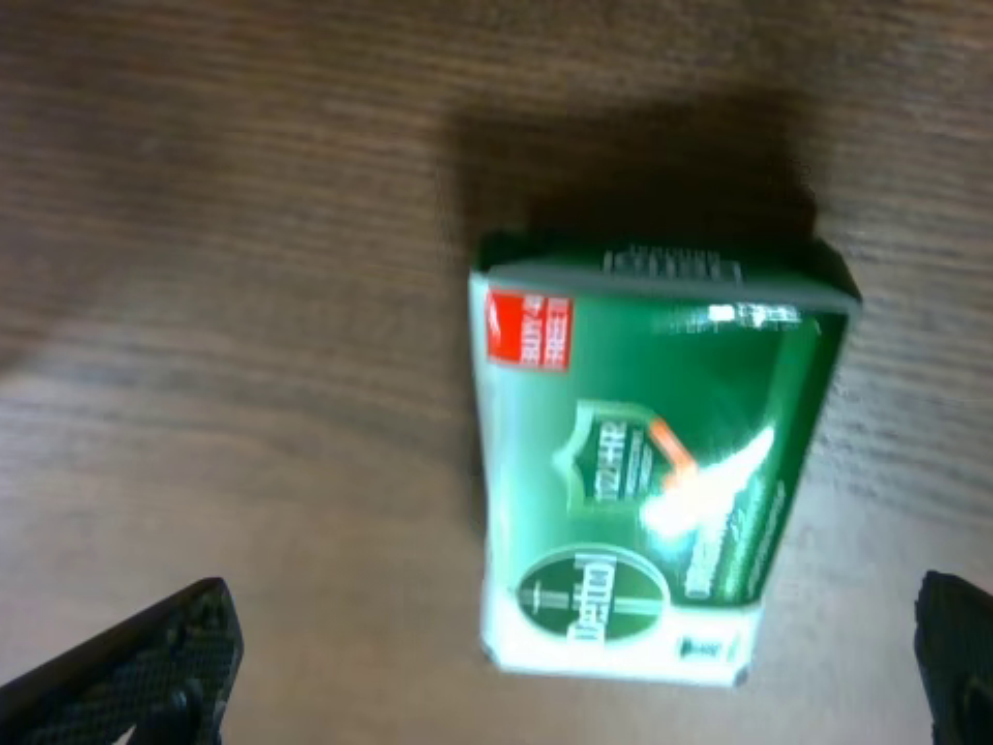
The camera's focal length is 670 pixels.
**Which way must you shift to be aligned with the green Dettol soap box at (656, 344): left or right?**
right

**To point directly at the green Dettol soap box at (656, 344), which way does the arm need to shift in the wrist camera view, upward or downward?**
up

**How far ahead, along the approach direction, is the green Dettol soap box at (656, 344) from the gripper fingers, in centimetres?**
1.7 cm

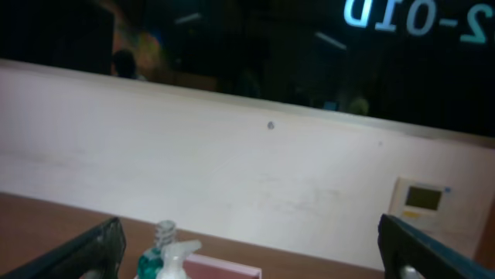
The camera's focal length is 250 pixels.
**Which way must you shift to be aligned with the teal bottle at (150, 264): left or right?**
left

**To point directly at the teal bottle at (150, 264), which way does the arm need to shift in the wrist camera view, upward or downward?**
down

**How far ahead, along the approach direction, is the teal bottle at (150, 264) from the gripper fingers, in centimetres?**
18.8 cm

